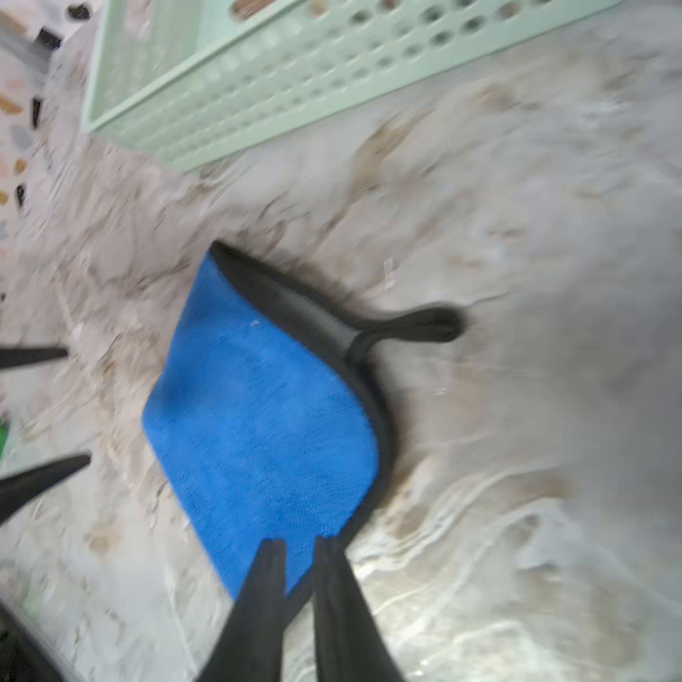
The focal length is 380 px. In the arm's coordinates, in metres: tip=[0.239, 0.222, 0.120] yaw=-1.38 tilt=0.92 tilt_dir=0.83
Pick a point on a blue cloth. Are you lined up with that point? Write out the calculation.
Blue cloth: pixel (257, 427)
Going straight down, the gripper lands at: (443, 502)
Offset right in the image ≈ -0.096 m
Offset up in the image ≈ 0.032 m
Image right, in the arm's axes = (cos(yaw), sin(yaw)) = (cos(-1.38), sin(-1.38)) = (0.190, -0.982)
Image up, in the arm's axes = (-sin(yaw), cos(yaw)) = (0.982, 0.190)
Move = offset right × image right + offset up × image up = -0.096 × (0.190, -0.982) + 0.032 × (0.982, 0.190) = (0.013, 0.100) m
Target = tip + move = (0.239, 0.222) + (0.013, 0.100) = (0.252, 0.322) m
Length of the move = √(0.013² + 0.100²) = 0.101 m
Lined up (within 0.02 m)? 0.101 ≥ 0.02, so no
